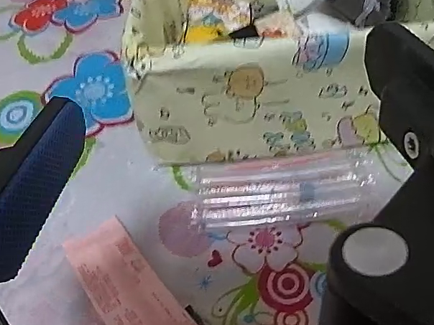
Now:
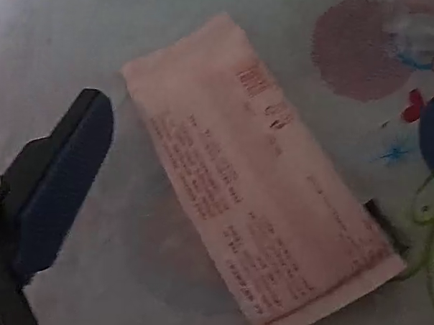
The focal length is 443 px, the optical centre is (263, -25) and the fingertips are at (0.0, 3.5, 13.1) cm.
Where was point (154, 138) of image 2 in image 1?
[80, 277]
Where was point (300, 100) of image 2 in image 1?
[150, 257]
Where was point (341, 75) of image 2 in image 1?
[174, 244]
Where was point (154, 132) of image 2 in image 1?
[79, 274]
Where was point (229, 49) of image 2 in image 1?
[114, 234]
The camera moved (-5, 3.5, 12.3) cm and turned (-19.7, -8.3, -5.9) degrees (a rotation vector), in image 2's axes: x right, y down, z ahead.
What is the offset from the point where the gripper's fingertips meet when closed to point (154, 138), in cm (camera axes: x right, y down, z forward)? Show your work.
Same point in image 1: (80, 277)
Lens distortion: too large to triangulate
Depth ≈ 11.2 cm
Right of the camera ≈ -3.0 cm
Down from the camera ≈ 4.4 cm
From the fingertips = (right, down, depth) − fingertips = (-3.0, 4.4, 11.2) − (0.0, 3.5, 13.1) = (-3.0, 0.9, -1.9) cm
Between the fingers? maybe
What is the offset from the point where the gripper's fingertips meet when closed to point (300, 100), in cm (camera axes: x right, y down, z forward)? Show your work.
Same point in image 1: (150, 257)
Lens distortion: too large to triangulate
Depth ≈ 12.6 cm
Right of the camera = (x − centre x) × depth ÷ focal length = (300 − 263) × 12.6 ÷ 443 = 1.1 cm
Down from the camera = (y − centre y) × depth ÷ focal length = (100 − (-25)) × 12.6 ÷ 443 = 3.6 cm
From the fingertips = (right, down, depth) − fingertips = (1.1, 3.6, 12.6) − (0.0, 3.5, 13.1) = (1.1, 0.1, -0.5) cm
Between the fingers? yes
